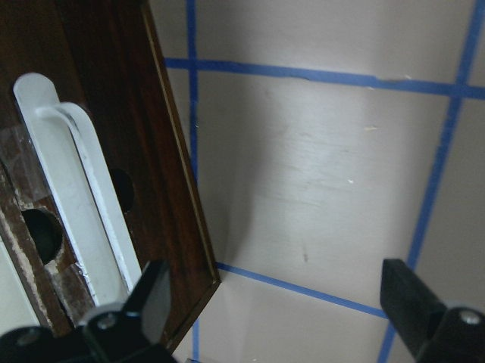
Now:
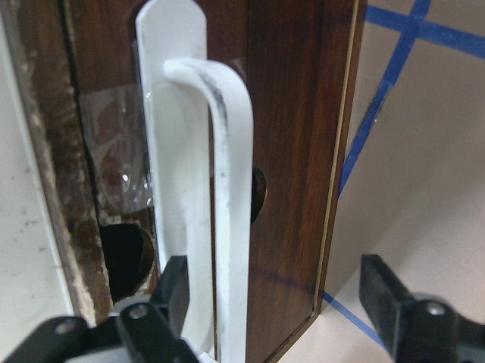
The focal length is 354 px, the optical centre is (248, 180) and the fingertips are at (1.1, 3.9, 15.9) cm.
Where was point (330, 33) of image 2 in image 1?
[144, 79]
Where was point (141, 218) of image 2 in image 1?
[46, 203]
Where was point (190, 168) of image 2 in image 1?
[69, 169]
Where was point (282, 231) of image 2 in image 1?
[157, 213]
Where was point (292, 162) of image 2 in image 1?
[147, 164]
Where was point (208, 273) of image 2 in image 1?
[105, 240]
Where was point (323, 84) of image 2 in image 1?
[151, 110]
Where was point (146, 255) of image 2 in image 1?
[57, 230]
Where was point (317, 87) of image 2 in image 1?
[147, 113]
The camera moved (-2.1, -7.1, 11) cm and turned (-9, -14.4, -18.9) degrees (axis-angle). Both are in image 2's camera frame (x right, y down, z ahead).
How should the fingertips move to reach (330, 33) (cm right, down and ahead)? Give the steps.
In image 1: (144, 79)
Lens distortion: small
Corrected for the turn = (144, 79) rotated by (9, 14.4, 18.9) degrees = (279, 5)
Parallax in x = 279 - 330 = -51 px
Pixels from centre = 279 - 248 = 31 px
Depth = (focal length * move right - pixels from centre * move ahead) / parallax = (354 * (-2.1) - 31 * 11) / (-51) = (-743.4 - 341) / (-51) = -1084.4 / (-51) = 21.3 cm
Right of the camera = (x - centre x) * depth / focal length = (330 - 248) * 21.3 / 354 = 4.9 cm
Down from the camera = (y - centre y) * depth / focal length = (33 - 180) * 21.3 / 354 = -8.8 cm
From the fingertips = (right, down, depth) - fingertips = (4.9, -8.8, 21.3) - (1.1, 3.9, 15.9) = (3.8, -12.7, 5.4) cm
Between the fingers? no
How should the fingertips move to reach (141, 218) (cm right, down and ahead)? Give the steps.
In image 1: (46, 203)
Lens distortion: small
Corrected for the turn = (46, 203) rotated by (9, 14.4, 18.9) degrees = (160, 101)
Parallax in y = 101 - 218 = -117 px
Pixels from centre = 101 - 180 = -79 px
Depth = (focal length * move down - pixels from centre * move ahead) / parallax = (354 * (-7.1) - (-79) * 11) / (-117) = (-2513.4 - (-869)) / (-117) = -1644.4 / (-117) = 14.1 cm
Right of the camera = (x - centre x) * depth / focal length = (141 - 248) * 14.1 / 354 = -4.3 cm
Down from the camera = (y - centre y) * depth / focal length = (218 - 180) * 14.1 / 354 = 1.5 cm
From the fingertips = (right, down, depth) - fingertips = (-4.3, 1.5, 14.1) - (1.1, 3.9, 15.9) = (-5.4, -2.4, -1.8) cm
Between the fingers? no
